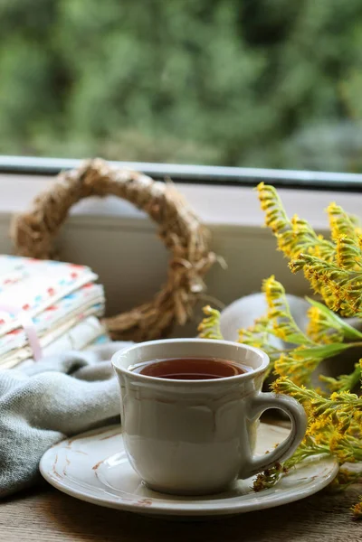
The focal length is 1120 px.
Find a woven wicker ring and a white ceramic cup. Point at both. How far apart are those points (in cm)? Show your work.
Woven wicker ring: at (170, 233), depth: about 88.0 cm
White ceramic cup: at (199, 418), depth: about 60.1 cm
Difference across the image: about 11.1 cm
Depth difference = 88.0 - 60.1 = 27.9 cm
Total distance = sqrt(difference across the image^2 + depth difference^2) = sqrt(11.1^2 + 27.9^2) = 30.0 cm
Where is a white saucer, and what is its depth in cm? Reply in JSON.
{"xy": [127, 491], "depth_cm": 61.7}
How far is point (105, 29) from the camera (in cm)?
108.5
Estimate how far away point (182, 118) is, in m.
1.074
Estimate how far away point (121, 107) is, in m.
1.094
